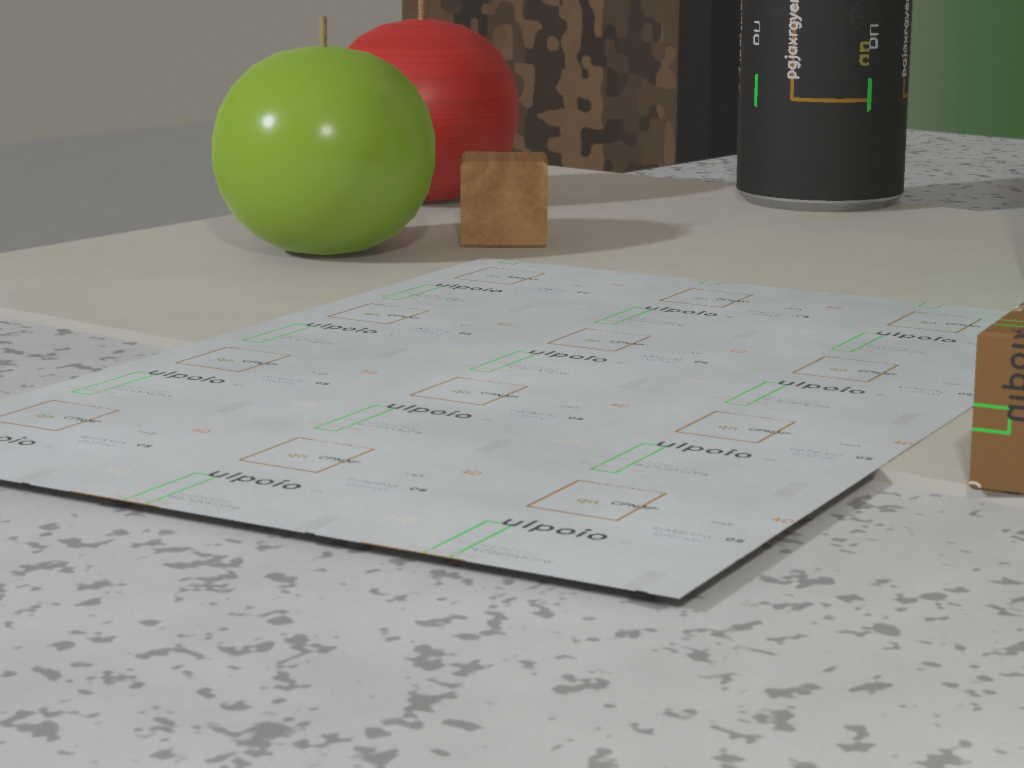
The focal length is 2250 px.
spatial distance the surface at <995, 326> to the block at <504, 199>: 320 mm.
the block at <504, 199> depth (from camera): 778 mm.
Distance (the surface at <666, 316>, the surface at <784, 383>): 91 mm.
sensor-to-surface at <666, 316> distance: 665 mm.
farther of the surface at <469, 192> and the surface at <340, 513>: The surface at <469, 192>.
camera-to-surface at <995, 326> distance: 481 mm.
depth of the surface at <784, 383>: 580 mm.
